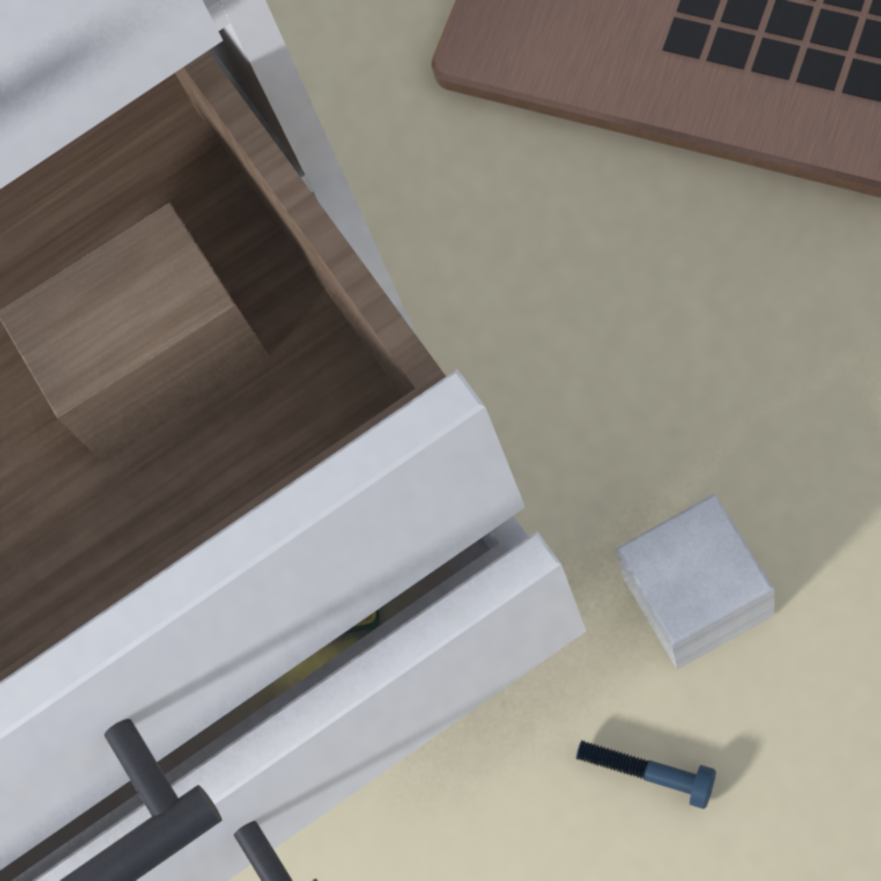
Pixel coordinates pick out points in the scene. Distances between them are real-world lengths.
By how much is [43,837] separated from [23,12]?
0.224 m

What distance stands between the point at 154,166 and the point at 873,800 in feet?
1.124

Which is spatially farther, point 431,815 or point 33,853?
point 431,815

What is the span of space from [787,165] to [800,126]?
0.017 meters

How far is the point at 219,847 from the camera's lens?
571mm

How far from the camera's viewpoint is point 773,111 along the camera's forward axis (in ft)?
2.544

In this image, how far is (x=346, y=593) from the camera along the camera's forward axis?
50.3 centimetres

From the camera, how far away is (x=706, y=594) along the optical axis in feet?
2.245

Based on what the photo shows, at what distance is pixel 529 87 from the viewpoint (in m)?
0.797

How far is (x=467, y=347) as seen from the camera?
776mm

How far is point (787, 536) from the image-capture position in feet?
2.392

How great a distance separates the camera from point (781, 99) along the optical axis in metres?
0.776

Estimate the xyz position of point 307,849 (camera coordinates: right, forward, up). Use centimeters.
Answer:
(-5.0, 71.9, -15.4)

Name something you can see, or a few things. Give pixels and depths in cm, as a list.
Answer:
- cube (696, 581): 68.6 cm
- block (131, 334): 52.2 cm

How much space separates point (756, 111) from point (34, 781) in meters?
0.435

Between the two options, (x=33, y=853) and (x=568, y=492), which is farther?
(x=568, y=492)

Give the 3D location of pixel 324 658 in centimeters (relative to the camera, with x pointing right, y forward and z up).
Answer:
(-3.8, 62.6, -7.2)

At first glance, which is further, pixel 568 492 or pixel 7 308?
pixel 568 492
